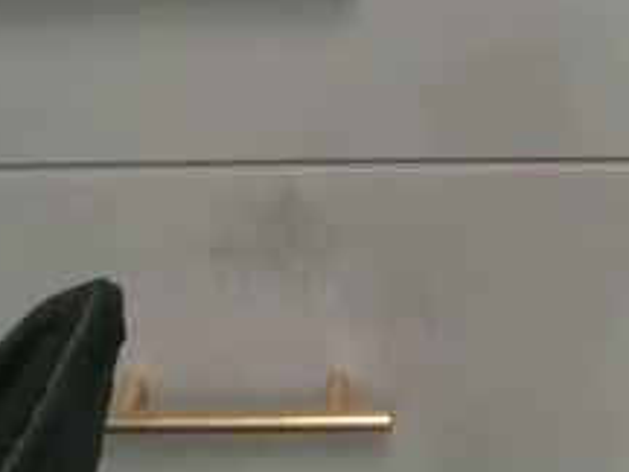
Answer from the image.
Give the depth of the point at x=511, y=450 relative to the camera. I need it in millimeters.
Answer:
about 436 millimeters
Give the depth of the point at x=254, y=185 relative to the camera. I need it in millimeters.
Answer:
about 355 millimeters
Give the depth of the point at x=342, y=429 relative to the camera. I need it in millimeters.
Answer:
about 403 millimeters
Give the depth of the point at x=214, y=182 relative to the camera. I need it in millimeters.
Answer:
about 356 millimeters
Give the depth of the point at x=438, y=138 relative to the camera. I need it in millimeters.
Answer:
about 336 millimeters
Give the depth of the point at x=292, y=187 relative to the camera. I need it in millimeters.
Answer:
about 354 millimeters
